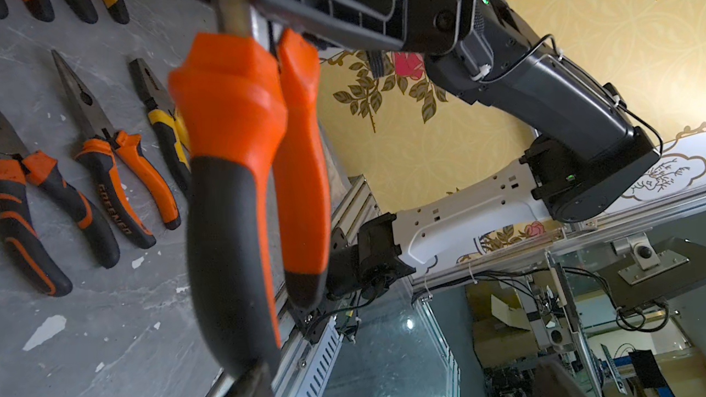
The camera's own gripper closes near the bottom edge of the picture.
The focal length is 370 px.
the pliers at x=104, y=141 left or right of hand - Left.
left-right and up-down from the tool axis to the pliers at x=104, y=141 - 9.9 inches to the left / 1.2 inches down.
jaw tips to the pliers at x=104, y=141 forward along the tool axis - 9.0 inches.
